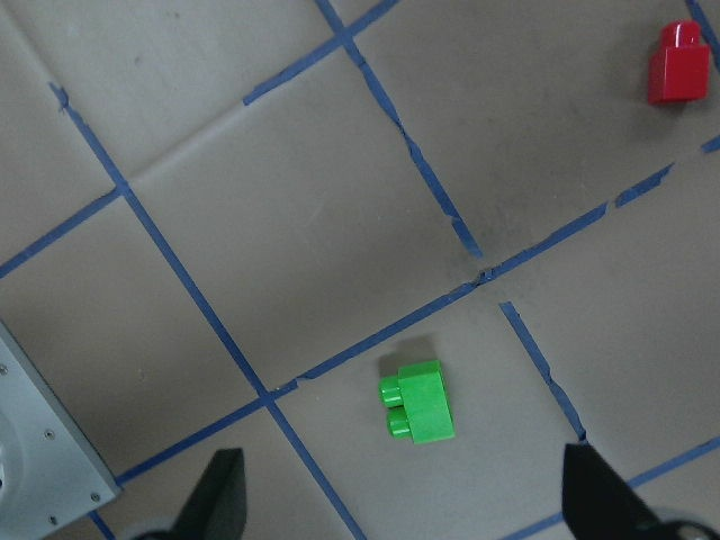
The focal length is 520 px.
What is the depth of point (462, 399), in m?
0.481
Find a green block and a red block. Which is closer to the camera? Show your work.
Green block: pixel (413, 394), depth ≈ 45.2 cm
Red block: pixel (681, 61), depth ≈ 38.0 cm
Compare the depths: 38.0 < 45.2
Closer: red block
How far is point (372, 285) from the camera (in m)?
0.470
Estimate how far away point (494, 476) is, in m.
0.492
